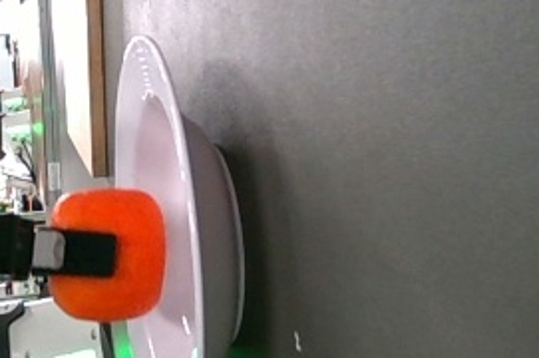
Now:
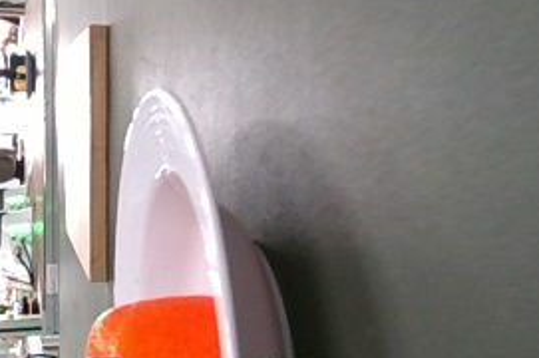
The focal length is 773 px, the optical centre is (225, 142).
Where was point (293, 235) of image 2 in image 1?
[239, 139]
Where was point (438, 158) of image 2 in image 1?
[313, 94]
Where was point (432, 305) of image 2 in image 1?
[310, 183]
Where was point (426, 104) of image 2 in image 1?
[307, 60]
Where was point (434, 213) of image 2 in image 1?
[311, 128]
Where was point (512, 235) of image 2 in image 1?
[343, 141]
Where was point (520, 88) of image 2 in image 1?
[347, 58]
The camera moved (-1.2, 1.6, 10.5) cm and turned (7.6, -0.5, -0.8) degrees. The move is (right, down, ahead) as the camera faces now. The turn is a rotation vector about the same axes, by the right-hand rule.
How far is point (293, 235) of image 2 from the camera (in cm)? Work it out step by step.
In image 1: (239, 139)
Lens distortion: small
With the camera's turn undone = (239, 139) rotated by (-7.6, 0.5, 0.8) degrees = (245, 242)
Parallax in x = 245 − 293 = -48 px
Pixels from centre = 245 − 225 = 20 px
Depth = (focal length × move right − pixels from centre × move ahead) ÷ parallax = (773 × (-1.2) − 20 × 10.5) ÷ (-48) = (-927.6 − 210) ÷ (-48) = -1137.6 ÷ (-48) = 23.7 cm
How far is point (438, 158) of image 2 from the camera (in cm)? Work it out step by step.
In image 1: (313, 94)
Lens distortion: small
With the camera's turn undone = (313, 94) rotated by (-7.6, 0.5, 0.8) degrees = (320, 198)
Parallax in x = 320 − 438 = -118 px
Pixels from centre = 320 − 225 = 95 px
Depth = (focal length × move right − pixels from centre × move ahead) ÷ parallax = (773 × (-1.2) − 95 × 10.5) ÷ (-118) = (-927.6 − 997.5) ÷ (-118) = -1925.1 ÷ (-118) = 16.3 cm
